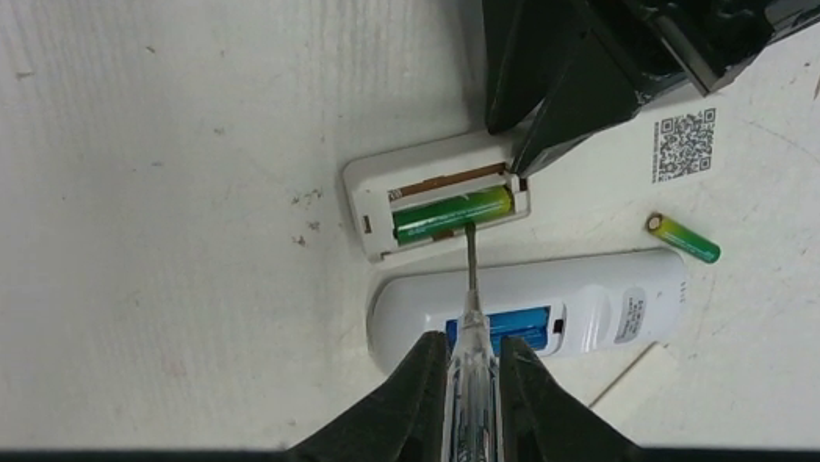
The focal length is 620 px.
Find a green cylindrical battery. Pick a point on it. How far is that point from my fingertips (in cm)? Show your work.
Where the fingertips would meet: pixel (471, 348), depth ≈ 14.9 cm
Green cylindrical battery: pixel (415, 224), depth ≈ 21.2 cm
Forward = object depth − fingertip depth = 21.2 − 14.9 = 6.3 cm
Right of the fingertips ≈ -2.0 cm
Down from the fingertips ≈ -3.4 cm
Total distance = √(forward² + right² + down²) = √(6.3² + (-2.0)² + (-3.4)²) = 7.4 cm
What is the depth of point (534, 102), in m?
0.208
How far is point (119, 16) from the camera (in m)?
0.171
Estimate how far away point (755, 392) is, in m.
0.367
